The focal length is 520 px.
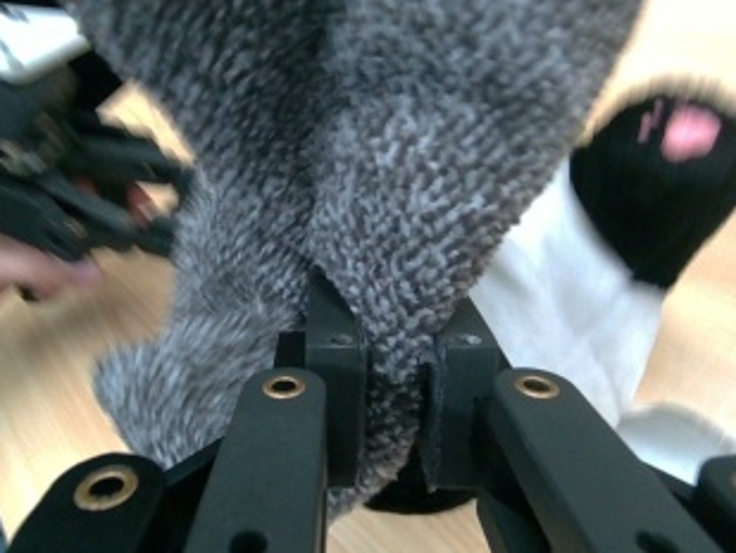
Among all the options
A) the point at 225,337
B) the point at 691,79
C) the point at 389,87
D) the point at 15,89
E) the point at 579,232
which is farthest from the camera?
the point at 691,79

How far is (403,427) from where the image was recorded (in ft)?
0.28

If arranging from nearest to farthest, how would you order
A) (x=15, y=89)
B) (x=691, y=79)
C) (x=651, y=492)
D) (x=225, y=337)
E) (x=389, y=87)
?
1. (x=651, y=492)
2. (x=389, y=87)
3. (x=225, y=337)
4. (x=15, y=89)
5. (x=691, y=79)

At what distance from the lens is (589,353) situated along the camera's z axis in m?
0.17

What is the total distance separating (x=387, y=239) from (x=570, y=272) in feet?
0.35

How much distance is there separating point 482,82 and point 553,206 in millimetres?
106

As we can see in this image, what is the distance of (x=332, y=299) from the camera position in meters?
0.09

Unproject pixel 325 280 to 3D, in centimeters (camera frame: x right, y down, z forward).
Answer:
(-0.8, 0.1, 9.2)

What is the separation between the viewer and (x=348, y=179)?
3.21 inches

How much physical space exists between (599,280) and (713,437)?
99mm

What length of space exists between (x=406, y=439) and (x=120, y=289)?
0.32 m

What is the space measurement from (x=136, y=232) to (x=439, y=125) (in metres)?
0.20

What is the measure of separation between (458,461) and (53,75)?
0.25 metres

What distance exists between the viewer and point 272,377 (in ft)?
0.24

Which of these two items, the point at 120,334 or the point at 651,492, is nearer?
the point at 651,492

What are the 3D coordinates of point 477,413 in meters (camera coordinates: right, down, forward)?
(0.016, 0.020, 0.078)

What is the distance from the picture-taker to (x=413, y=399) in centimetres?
8.5

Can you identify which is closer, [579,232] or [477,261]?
[477,261]

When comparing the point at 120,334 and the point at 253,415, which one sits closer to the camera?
the point at 253,415

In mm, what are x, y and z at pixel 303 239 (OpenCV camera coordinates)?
(-12, -7, 93)

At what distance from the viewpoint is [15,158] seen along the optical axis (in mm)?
228

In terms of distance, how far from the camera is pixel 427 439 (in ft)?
0.27

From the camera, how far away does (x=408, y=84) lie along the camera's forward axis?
7.4 cm
